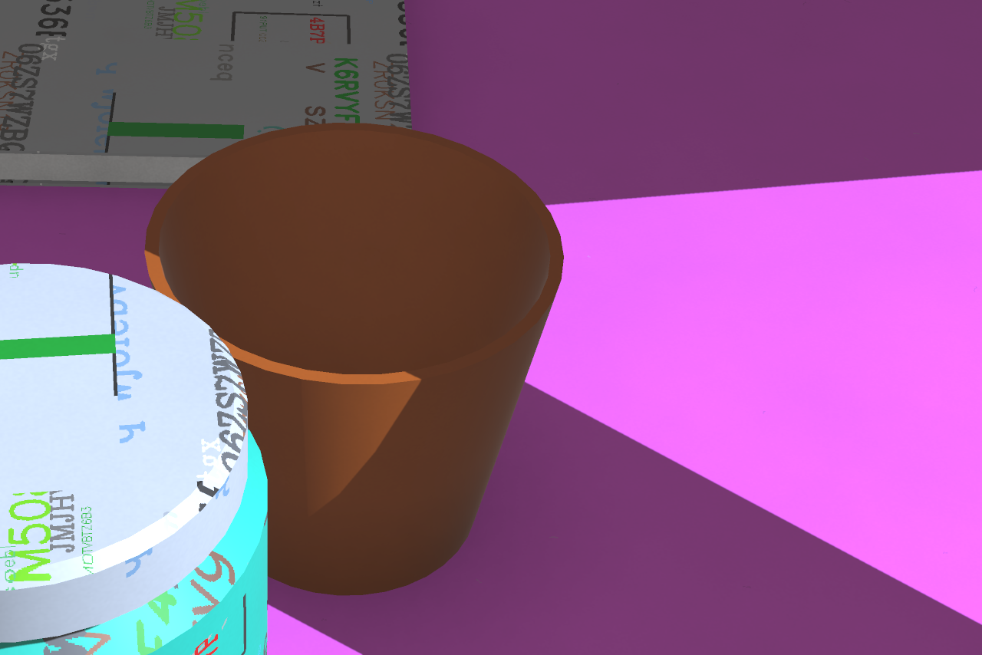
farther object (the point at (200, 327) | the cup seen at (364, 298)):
the cup seen at (364, 298)
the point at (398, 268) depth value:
484 millimeters
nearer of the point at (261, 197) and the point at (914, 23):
the point at (261, 197)
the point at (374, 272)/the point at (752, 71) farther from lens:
the point at (752, 71)
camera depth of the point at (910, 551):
487 millimeters
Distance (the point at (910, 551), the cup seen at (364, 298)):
148 millimeters
